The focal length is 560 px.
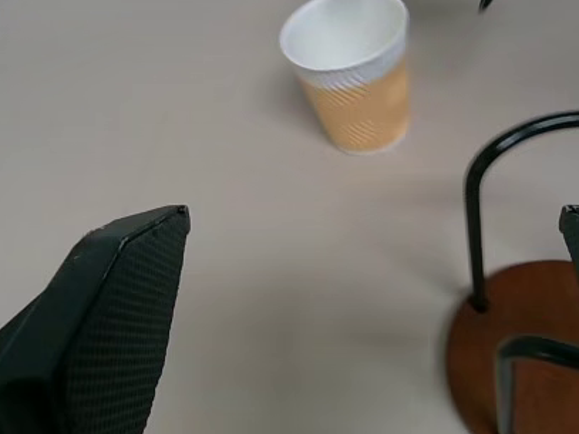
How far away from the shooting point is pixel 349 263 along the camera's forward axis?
1.044 feet

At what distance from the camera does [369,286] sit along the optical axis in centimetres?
30.7

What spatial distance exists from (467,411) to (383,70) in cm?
18.1

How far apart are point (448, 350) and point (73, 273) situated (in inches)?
8.96

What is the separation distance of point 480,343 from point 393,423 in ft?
0.181

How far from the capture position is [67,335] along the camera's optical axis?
64 mm

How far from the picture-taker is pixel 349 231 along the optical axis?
33.1 centimetres

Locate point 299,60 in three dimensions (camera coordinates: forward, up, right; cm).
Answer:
(33.4, 9.5, 0.6)

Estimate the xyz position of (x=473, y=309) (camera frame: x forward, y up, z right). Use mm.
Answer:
(274, -45, 90)

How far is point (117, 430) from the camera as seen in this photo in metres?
0.074

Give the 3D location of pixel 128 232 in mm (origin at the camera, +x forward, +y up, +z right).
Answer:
(81, -2, -23)

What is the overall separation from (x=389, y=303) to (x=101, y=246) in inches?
9.33

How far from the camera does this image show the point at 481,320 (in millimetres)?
270

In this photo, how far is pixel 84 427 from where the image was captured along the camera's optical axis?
66mm

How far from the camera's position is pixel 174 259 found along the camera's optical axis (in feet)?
0.318

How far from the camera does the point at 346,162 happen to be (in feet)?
1.196

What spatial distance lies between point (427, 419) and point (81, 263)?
8.86 inches
